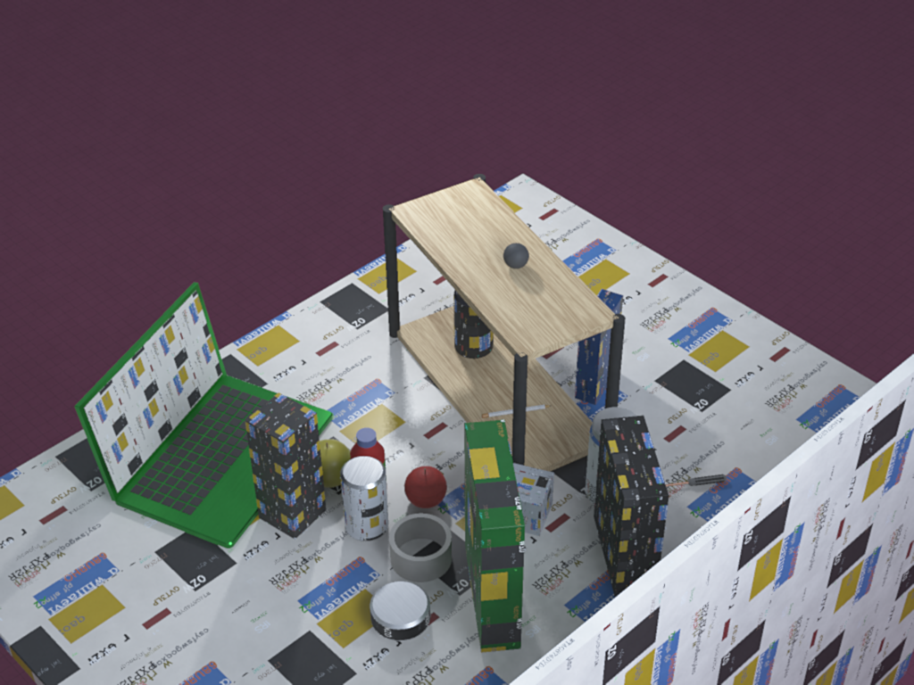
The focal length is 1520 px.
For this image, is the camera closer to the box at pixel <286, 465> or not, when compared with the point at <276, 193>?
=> yes
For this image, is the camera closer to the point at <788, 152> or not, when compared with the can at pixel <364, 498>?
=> no
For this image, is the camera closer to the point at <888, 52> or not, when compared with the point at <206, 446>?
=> no
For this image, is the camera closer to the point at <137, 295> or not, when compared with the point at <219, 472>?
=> no
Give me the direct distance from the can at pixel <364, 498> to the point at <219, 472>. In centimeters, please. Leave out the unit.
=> 29
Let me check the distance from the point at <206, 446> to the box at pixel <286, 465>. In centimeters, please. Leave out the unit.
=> 28
